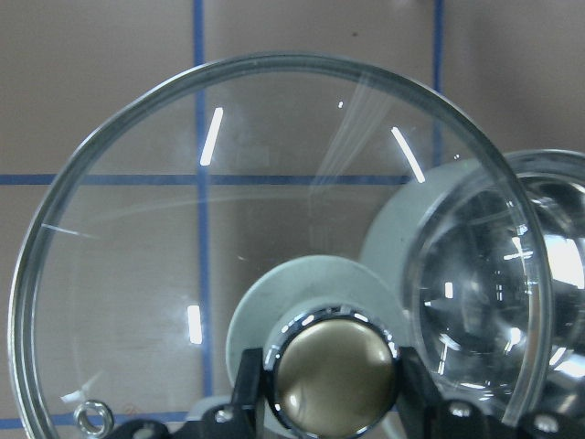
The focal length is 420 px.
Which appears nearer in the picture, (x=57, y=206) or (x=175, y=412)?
(x=57, y=206)

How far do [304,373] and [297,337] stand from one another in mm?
12

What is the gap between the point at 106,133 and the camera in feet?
0.65

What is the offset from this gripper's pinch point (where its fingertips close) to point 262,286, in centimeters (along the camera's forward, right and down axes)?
(2.4, -2.6, -2.9)

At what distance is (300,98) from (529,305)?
0.835 ft

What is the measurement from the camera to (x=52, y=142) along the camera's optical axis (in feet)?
1.34

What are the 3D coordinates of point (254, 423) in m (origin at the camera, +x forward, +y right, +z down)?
(0.121, -0.012, 0.058)

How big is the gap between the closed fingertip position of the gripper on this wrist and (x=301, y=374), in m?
0.02

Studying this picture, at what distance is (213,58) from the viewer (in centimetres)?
42.2

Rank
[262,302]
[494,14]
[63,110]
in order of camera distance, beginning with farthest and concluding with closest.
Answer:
[494,14], [63,110], [262,302]

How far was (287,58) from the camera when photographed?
0.666ft

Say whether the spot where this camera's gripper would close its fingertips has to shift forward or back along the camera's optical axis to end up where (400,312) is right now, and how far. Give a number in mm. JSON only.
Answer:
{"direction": "forward", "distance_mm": 29}

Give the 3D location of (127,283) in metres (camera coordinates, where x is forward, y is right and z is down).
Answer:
(0.409, -0.161, 0.060)

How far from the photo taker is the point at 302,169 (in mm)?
417

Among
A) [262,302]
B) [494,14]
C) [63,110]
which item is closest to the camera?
[262,302]

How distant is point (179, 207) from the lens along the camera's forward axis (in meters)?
0.41

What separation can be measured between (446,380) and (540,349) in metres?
0.07

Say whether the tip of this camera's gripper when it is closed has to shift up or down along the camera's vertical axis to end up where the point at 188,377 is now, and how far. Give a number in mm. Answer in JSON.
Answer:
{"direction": "down", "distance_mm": 99}

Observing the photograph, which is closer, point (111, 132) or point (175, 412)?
point (111, 132)

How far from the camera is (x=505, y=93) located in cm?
45.1

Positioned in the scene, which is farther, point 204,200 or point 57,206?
point 204,200

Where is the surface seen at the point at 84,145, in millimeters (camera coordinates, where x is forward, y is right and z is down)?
(200, -99, -36)

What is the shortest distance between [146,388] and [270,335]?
0.31m

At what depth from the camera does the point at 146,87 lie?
0.42 meters

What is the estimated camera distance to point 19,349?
196 millimetres

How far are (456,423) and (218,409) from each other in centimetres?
6.1

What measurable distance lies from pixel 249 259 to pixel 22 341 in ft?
0.80
